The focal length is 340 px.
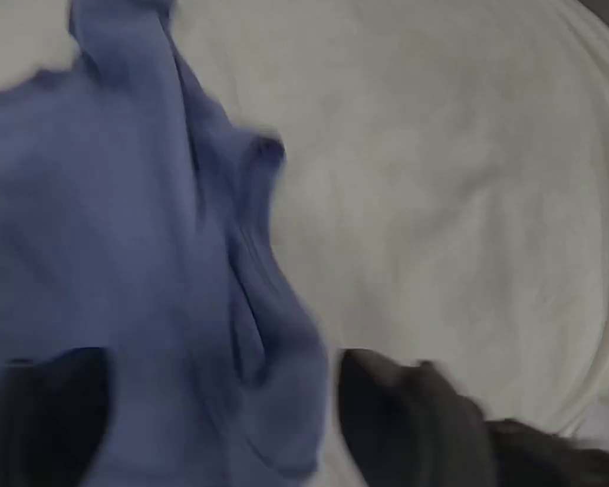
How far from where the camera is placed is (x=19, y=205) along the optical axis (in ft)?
0.67

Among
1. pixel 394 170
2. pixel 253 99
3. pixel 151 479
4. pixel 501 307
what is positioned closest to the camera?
pixel 151 479

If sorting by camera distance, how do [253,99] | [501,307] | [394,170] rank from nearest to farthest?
[501,307] < [394,170] < [253,99]

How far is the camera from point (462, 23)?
29.4 cm

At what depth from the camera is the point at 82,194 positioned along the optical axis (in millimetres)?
209

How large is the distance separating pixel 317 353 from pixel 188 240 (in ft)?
0.33

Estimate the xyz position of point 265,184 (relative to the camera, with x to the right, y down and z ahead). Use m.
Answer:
(-0.023, -0.035, 0.195)

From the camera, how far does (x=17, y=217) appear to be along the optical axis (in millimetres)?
198

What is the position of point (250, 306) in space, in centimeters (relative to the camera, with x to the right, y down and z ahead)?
(-2.9, 3.6, 18.4)

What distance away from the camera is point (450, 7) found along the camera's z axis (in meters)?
0.31

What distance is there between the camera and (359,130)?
0.727 feet

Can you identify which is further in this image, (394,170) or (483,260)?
(394,170)

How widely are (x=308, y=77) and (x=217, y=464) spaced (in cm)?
26.9

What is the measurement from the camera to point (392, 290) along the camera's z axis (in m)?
0.18

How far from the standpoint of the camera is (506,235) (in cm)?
19.1

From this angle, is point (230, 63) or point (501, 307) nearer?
point (501, 307)

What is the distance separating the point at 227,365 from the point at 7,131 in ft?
1.03

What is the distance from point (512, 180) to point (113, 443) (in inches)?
11.76

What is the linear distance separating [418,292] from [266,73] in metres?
0.20

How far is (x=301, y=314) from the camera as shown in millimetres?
176

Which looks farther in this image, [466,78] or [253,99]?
[466,78]

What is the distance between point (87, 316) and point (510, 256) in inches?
10.38

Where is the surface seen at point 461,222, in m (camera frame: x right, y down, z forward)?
(0.097, -0.011, 0.194)
